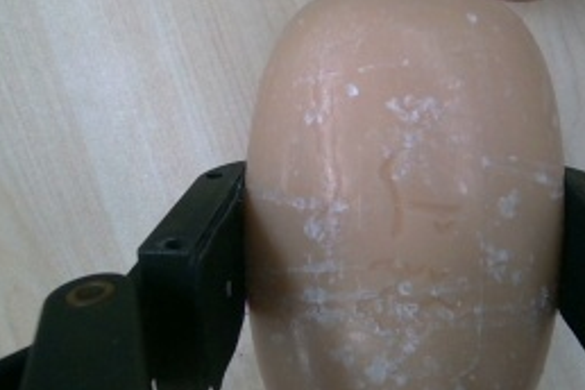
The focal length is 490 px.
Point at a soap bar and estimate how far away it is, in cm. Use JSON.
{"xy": [404, 171], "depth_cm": 7.1}
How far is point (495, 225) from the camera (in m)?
0.07
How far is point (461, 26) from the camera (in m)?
0.07
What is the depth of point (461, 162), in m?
0.07
